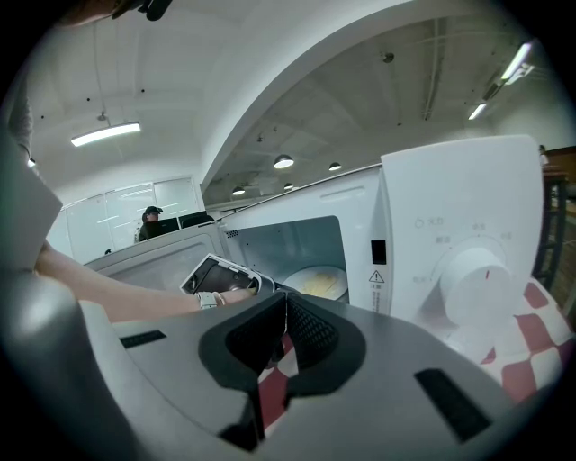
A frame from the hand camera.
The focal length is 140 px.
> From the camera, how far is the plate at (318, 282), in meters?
0.29
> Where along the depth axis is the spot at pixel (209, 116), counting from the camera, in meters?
1.84
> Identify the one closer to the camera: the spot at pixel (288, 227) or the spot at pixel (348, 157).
spot at pixel (288, 227)
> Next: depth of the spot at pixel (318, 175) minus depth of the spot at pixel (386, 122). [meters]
2.43
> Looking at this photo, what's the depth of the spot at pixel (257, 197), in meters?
6.07
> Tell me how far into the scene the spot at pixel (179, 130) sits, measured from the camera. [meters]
2.18
